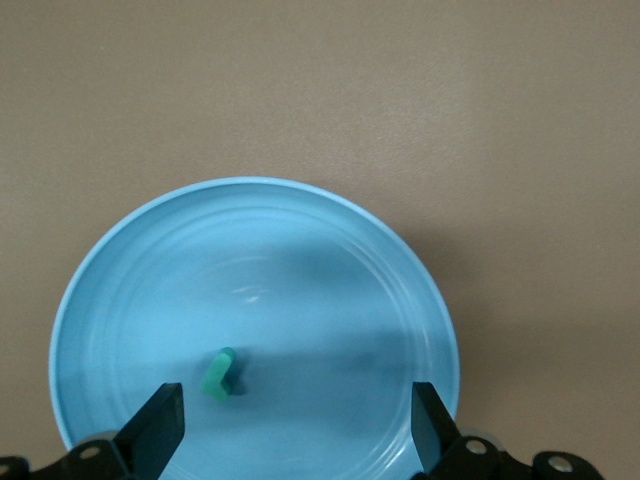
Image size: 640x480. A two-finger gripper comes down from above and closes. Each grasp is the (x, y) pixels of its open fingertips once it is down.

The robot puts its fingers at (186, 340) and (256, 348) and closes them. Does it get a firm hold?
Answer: No

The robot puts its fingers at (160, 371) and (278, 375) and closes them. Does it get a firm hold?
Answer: Yes

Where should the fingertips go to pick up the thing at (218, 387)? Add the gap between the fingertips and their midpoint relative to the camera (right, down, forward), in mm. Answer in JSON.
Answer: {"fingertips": [[185, 371], [252, 376]], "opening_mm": 35, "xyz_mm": [-54, 67, 200]}

